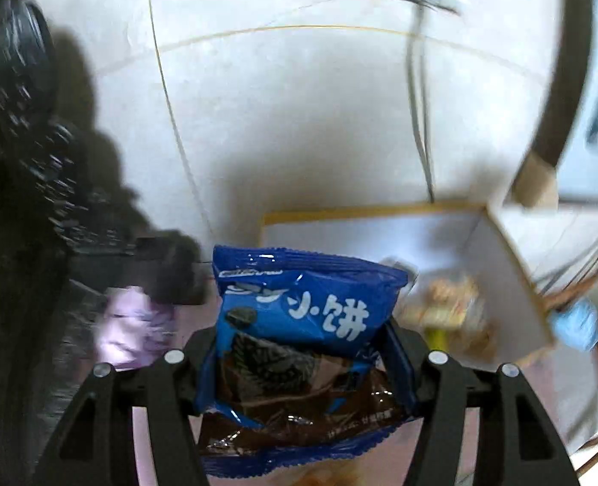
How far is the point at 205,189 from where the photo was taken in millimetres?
318

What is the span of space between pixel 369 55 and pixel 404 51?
0.122 feet

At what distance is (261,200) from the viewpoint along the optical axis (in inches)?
13.11

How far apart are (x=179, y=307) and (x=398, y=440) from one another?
0.352 meters

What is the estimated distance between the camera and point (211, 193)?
1.059 feet

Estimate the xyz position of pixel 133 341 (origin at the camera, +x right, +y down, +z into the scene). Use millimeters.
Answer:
(-249, 147, 318)

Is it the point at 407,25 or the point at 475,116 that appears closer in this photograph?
the point at 407,25

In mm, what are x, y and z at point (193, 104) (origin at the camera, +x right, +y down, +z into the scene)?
(-111, -145, 233)

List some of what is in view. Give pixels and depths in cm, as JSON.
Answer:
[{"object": "blue cookie packet", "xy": [305, 309], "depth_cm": 9.3}, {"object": "open cardboard box", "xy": [510, 266], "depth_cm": 25.9}, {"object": "pink cloth", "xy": [130, 330], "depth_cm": 32.8}]

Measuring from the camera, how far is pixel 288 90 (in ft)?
0.752

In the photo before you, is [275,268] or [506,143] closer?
[275,268]

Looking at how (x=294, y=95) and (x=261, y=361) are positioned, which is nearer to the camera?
(x=261, y=361)

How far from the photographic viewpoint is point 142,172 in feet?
0.952

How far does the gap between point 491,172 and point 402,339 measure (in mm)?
346

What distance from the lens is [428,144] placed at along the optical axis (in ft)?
0.894

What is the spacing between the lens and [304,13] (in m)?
0.170

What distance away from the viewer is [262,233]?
0.309 metres

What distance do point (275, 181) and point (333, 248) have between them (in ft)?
0.400
